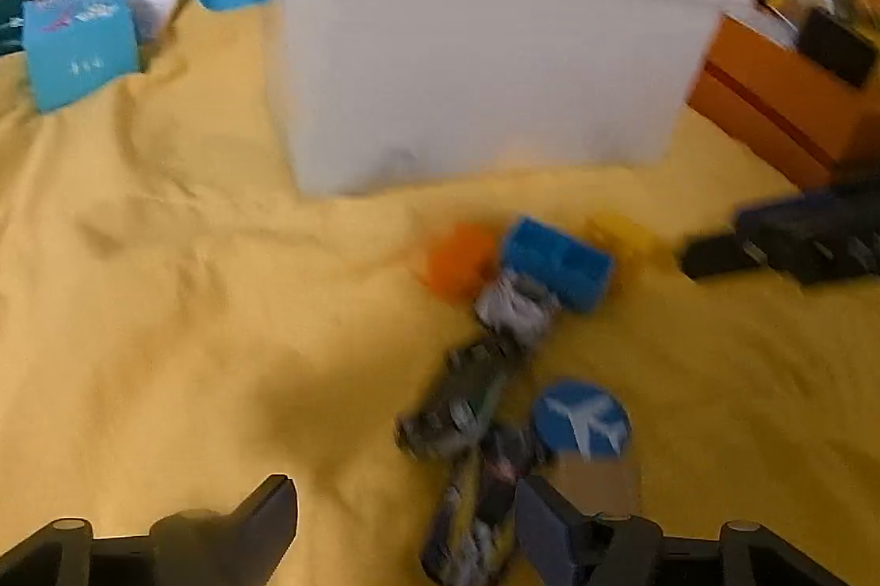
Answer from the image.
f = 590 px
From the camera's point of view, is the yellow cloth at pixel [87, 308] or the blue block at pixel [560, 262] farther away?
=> The blue block
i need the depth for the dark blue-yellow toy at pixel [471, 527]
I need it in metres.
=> 0.175 m
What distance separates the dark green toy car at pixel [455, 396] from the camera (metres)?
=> 0.200 m
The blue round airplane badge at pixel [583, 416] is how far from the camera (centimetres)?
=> 21.0 cm
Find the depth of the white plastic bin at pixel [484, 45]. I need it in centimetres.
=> 23.8 cm
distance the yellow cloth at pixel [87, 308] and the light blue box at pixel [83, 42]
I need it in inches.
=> 9.4 in
